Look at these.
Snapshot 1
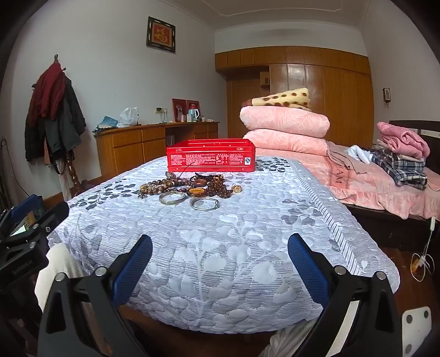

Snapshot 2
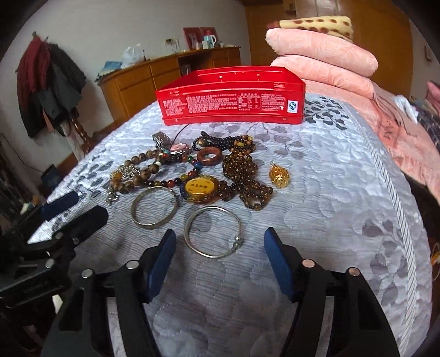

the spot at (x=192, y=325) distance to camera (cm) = 8
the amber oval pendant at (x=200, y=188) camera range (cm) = 15
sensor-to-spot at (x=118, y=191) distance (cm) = 17
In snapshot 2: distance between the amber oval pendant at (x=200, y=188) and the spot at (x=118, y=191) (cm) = 10
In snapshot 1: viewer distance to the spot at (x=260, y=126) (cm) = 113
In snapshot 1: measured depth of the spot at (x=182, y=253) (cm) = 16
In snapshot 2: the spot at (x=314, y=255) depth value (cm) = 10
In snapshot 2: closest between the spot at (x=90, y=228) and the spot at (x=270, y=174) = spot at (x=90, y=228)
